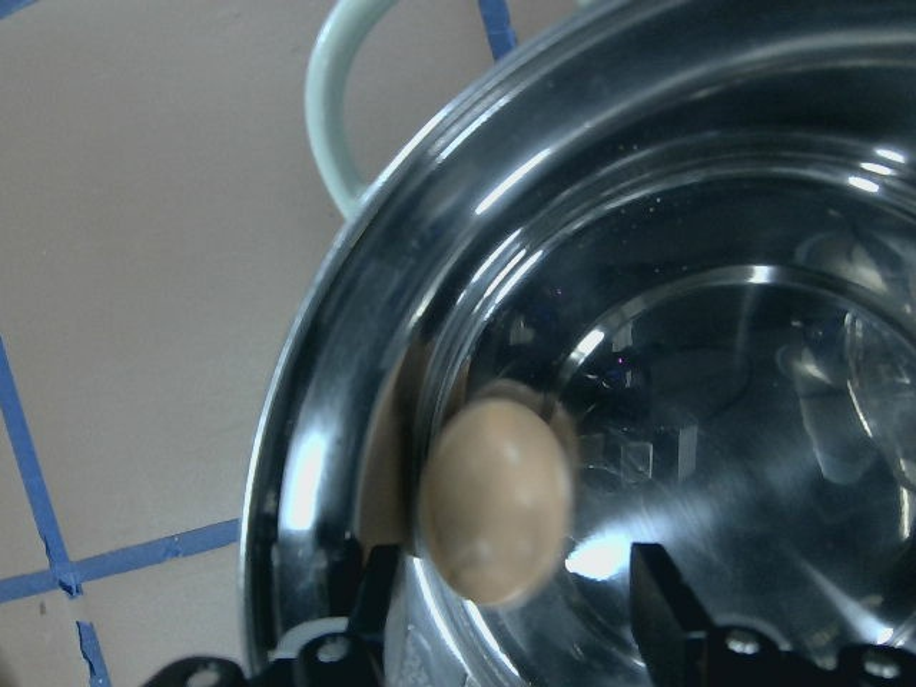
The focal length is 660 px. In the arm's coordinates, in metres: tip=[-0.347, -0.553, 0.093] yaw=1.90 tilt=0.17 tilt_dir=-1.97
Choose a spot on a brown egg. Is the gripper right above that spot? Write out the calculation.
Brown egg: at (494, 483)
Where the gripper would land: (517, 560)
Error right in the image: about -0.006 m
Error up in the image: about 0.021 m
Image right, in the arm's axes = (cos(yaw), sin(yaw)) = (cos(1.90), sin(1.90)) = (-0.323, 0.946)
Image up, in the arm's axes = (-sin(yaw), cos(yaw)) = (-0.946, -0.323)
Move = error right * image right + error up * image up = -0.006 * (-0.323, 0.946) + 0.021 * (-0.946, -0.323) = (-0.018, -0.012) m
New position = tip + move = (-0.347, -0.553) + (-0.018, -0.012) = (-0.365, -0.565) m
Length of the move = sqrt((-0.018)^2 + (-0.012)^2) = 0.022 m
Lined up (within 0.02 m)? 0.022 >= 0.02, so no
